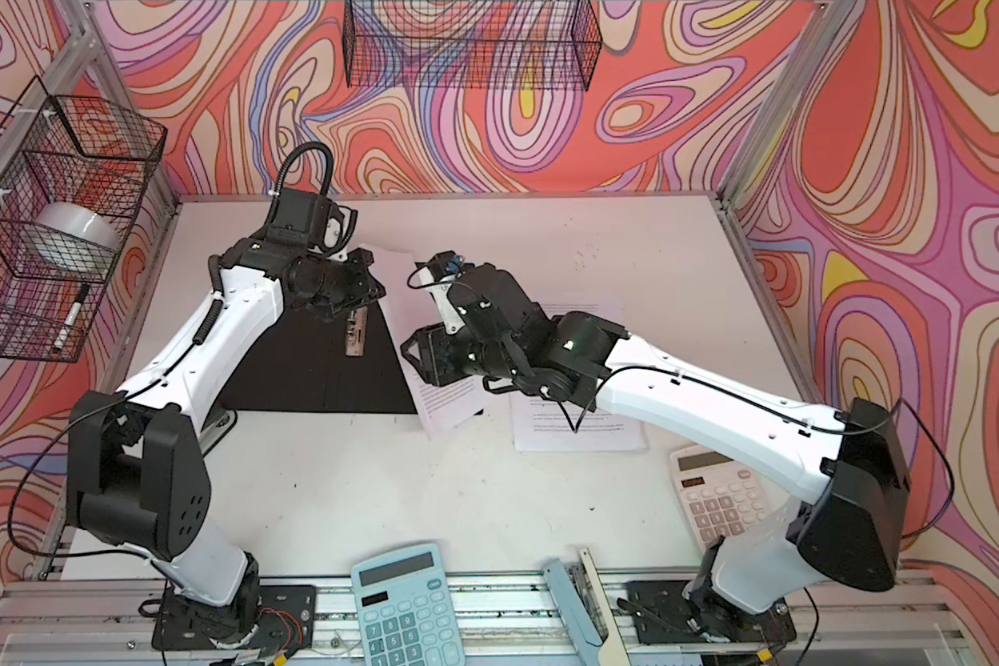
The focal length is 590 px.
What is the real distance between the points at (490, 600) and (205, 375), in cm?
53.1
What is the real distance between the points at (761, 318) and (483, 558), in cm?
65.7
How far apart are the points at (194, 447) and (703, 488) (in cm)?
70.8
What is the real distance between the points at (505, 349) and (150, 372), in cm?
31.4
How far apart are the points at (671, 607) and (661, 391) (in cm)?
43.7
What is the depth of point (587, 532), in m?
0.823
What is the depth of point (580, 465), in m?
0.879
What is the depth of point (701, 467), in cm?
84.7
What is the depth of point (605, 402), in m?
0.528
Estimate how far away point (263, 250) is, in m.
0.622
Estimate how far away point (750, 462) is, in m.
0.472
